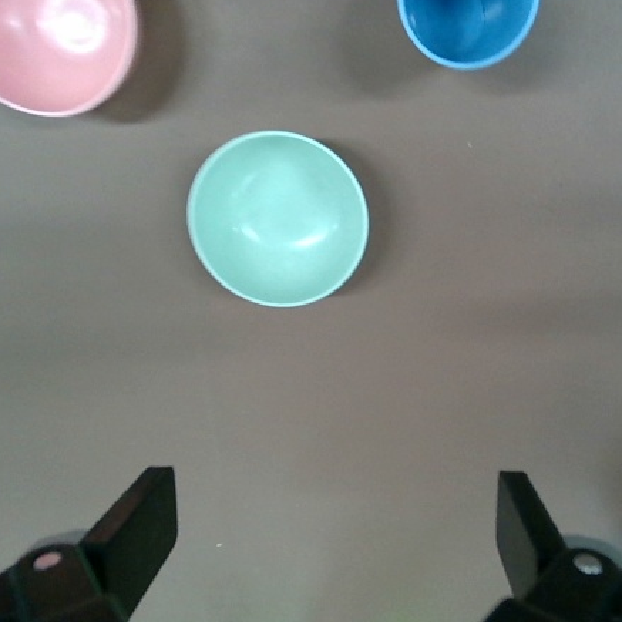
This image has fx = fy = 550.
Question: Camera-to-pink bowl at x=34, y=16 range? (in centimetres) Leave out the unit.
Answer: 40.8

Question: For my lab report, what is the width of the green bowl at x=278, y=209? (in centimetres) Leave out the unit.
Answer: 13.6

